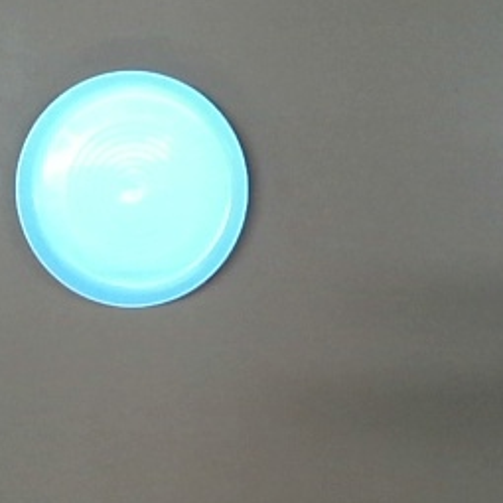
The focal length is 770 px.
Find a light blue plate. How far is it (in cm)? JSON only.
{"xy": [131, 172], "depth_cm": 61.3}
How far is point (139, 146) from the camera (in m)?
0.610
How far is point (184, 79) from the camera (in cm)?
60.7
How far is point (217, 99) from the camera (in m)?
0.607
